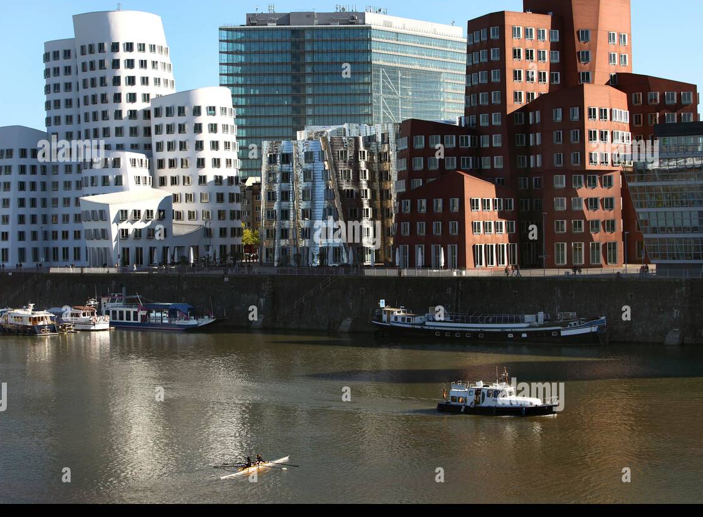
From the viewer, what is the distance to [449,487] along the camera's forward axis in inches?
2125

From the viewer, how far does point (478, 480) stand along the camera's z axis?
2166 inches

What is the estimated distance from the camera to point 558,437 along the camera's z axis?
63488mm

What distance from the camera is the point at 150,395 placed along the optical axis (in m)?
79.3

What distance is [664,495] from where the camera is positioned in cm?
5244

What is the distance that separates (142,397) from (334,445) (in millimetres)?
22590

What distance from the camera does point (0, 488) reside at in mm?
55309

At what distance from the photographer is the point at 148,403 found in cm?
7614

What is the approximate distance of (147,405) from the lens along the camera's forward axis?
7527cm

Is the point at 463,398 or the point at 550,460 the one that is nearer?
the point at 550,460

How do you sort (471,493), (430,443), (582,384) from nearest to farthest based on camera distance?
1. (471,493)
2. (430,443)
3. (582,384)

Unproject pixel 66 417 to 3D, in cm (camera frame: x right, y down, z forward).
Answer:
(-2072, 1155, 7243)

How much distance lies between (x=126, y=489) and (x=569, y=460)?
25411 millimetres

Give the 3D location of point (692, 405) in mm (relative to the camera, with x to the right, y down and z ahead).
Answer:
(24412, 10570, 71509)

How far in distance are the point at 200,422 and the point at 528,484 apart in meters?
25.5

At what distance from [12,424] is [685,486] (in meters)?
45.1

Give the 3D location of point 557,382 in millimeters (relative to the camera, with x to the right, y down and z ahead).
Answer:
(16399, 9877, 79539)

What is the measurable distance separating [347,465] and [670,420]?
78.0 ft

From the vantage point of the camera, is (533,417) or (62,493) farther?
(533,417)

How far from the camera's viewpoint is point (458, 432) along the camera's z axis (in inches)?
2566

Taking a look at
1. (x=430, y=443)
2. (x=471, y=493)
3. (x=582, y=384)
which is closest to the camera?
(x=471, y=493)

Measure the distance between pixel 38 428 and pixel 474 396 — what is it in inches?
1200
